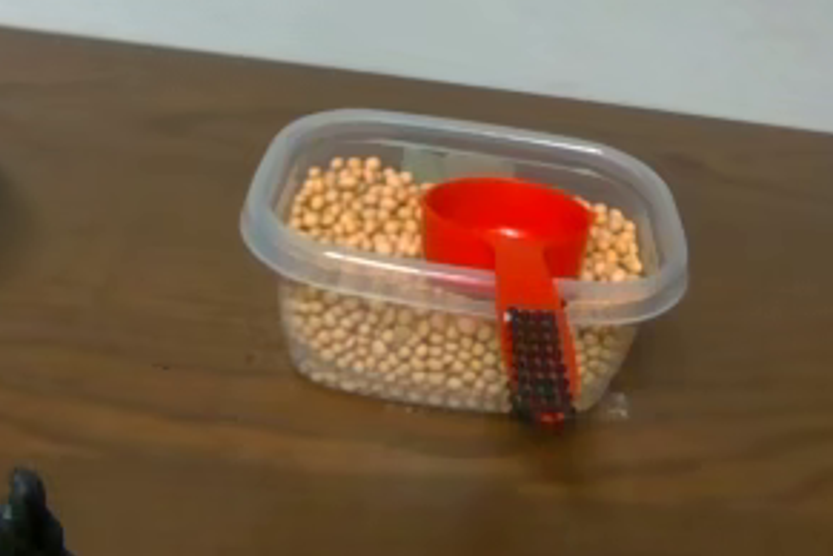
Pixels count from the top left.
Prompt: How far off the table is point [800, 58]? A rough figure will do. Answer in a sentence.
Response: Its height is 5 cm.

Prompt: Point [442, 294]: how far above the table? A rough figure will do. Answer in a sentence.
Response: It's 7 cm up.

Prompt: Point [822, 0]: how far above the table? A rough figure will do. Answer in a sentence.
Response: Its height is 9 cm.

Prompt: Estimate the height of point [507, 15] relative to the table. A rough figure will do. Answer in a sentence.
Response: Its height is 5 cm.

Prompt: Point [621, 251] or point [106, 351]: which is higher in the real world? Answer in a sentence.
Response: Point [621, 251] is higher.

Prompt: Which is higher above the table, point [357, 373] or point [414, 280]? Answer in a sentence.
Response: Point [414, 280] is higher.

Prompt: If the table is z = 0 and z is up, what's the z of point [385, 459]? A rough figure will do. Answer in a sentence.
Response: Its height is 0 cm.

